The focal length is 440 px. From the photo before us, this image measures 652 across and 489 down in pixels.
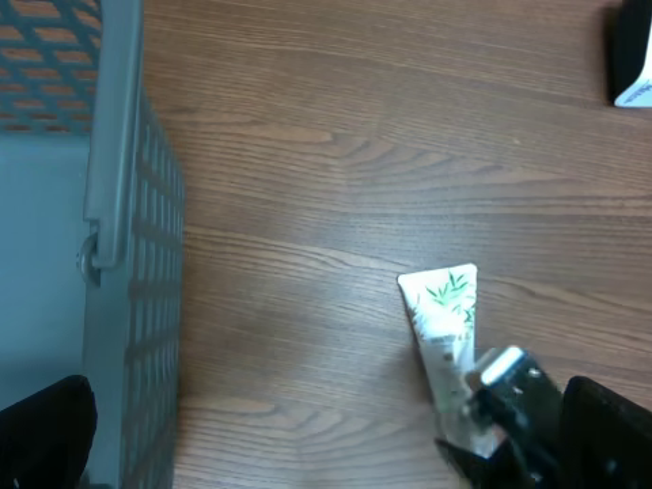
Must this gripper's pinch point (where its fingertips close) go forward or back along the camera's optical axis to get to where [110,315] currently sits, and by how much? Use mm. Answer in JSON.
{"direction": "forward", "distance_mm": 82}

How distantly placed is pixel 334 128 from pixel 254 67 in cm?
10.8

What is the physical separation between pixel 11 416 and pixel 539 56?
56.6 cm

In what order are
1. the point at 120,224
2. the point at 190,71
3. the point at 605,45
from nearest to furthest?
the point at 120,224 → the point at 190,71 → the point at 605,45

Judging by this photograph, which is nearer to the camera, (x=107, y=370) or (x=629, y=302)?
(x=107, y=370)

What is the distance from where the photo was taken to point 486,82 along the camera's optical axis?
486 mm

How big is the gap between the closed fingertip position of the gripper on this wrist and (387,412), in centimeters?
38.4

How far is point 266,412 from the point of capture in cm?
44.0

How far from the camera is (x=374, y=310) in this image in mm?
456

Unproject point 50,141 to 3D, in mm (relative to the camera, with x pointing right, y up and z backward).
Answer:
(-277, 103, -436)

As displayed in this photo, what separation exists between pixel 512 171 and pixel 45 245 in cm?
49.0

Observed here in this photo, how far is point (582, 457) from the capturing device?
0.08 metres

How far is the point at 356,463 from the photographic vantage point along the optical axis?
44.2 centimetres

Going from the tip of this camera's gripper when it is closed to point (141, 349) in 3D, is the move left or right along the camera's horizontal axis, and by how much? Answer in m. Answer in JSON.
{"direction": "left", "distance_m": 0.107}

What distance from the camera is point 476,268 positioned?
46.4cm

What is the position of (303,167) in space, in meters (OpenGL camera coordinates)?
(-0.024, 0.080, -0.463)

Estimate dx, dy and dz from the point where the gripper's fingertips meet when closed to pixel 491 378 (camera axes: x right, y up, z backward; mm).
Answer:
(114, -57, -205)

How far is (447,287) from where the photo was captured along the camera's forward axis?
436 millimetres

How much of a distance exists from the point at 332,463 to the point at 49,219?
37.4 centimetres

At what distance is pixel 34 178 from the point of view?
0.44m

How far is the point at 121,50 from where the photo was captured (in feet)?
0.58

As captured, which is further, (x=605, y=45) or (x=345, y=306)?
(x=605, y=45)

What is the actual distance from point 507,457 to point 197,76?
448 millimetres

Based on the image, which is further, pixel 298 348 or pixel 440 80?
pixel 440 80

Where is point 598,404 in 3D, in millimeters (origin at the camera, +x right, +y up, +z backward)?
(49, -28, -79)

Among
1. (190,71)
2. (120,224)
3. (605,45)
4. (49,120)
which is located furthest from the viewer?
(605,45)

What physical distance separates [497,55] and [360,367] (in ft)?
1.22
